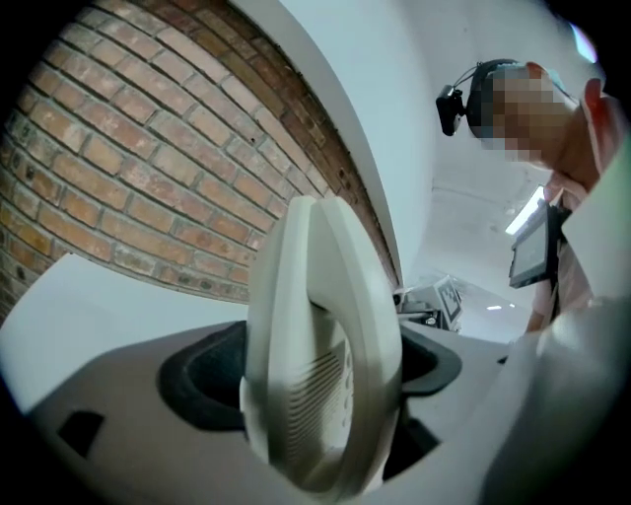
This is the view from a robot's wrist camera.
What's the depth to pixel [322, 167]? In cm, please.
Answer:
50.2cm
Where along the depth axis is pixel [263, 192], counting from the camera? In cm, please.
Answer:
39.1cm
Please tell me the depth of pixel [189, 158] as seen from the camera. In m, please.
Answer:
0.234m
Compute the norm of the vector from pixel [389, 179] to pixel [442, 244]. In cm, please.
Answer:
329.6cm
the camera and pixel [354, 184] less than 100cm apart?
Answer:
Yep
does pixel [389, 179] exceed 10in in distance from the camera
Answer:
Yep
